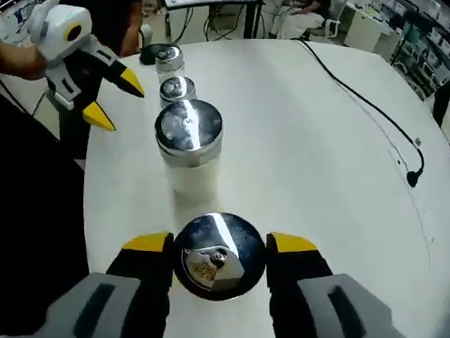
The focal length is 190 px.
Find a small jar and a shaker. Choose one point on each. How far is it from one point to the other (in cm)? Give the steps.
Small jar: pixel (177, 88), depth ≈ 21.6 cm
Shaker: pixel (188, 126), depth ≈ 14.1 cm
Difference in the image plane ≈ 6.2 cm
Depth difference = 21.6 - 14.1 = 7.5 cm
Total distance = √(difference in the image plane² + depth difference²) = √(6.2² + 7.5²) = 9.7 cm
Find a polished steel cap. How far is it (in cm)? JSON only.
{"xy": [218, 249], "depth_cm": 9.9}
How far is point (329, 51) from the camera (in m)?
0.515
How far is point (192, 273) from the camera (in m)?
0.091
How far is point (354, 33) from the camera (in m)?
2.074
